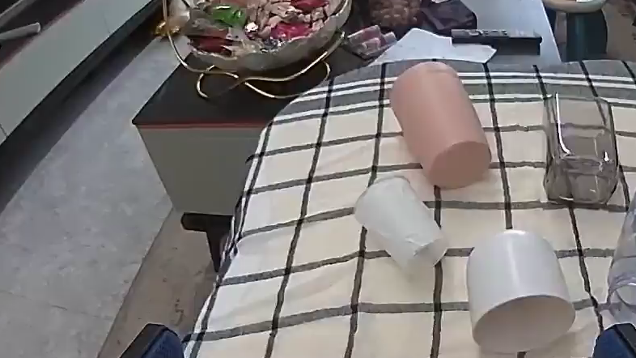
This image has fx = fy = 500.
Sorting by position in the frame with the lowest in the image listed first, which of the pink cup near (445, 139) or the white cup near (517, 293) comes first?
the white cup

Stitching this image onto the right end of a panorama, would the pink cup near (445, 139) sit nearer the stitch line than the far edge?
no

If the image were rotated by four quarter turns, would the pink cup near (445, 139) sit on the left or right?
right

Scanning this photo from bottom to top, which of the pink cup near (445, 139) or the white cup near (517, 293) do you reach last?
the pink cup

